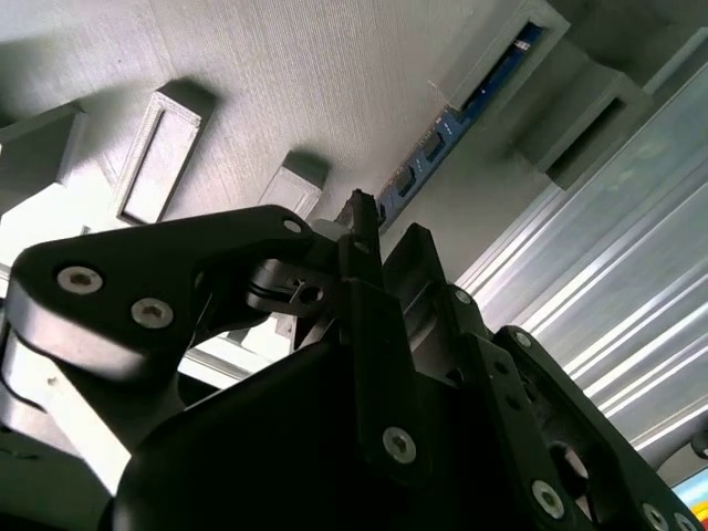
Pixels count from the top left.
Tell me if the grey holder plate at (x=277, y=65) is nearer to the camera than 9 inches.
yes
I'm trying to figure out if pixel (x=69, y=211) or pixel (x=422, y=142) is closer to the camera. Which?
Pixel (x=422, y=142), it seems.
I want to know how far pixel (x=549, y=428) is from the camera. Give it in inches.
Around 4.1 inches.
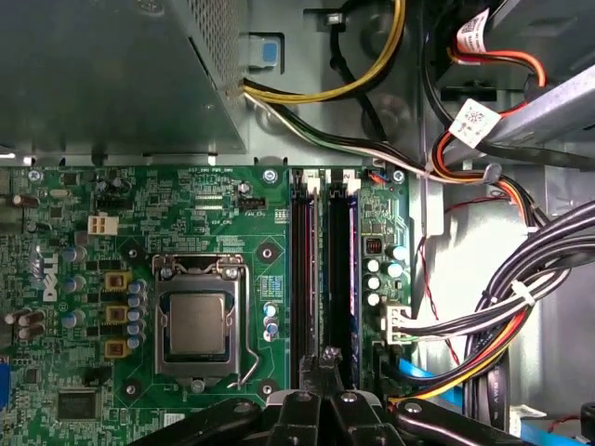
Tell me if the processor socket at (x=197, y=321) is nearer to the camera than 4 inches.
no
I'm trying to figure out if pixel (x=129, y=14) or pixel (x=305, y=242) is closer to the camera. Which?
Pixel (x=129, y=14), it seems.
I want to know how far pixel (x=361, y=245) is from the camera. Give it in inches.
Around 7.9 inches.
